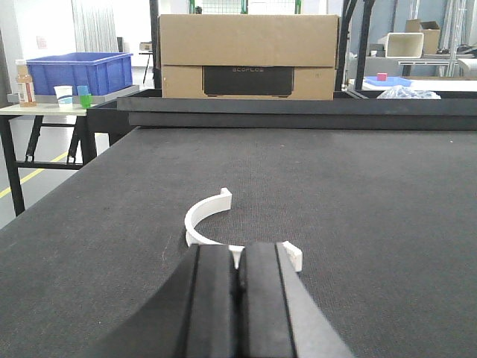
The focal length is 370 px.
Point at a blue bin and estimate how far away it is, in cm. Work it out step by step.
Location: (103, 71)
Endpoints: (30, 73), (131, 73)
Apparent size = 131 - 30 = 101 px
Physical size ≈ 44.9 cm
Depth = focal length × physical size / apparent size = 370 × 44.9 / 101 = 164.5 cm
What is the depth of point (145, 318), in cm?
7.9
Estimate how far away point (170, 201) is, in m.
0.565
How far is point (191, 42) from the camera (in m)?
0.969
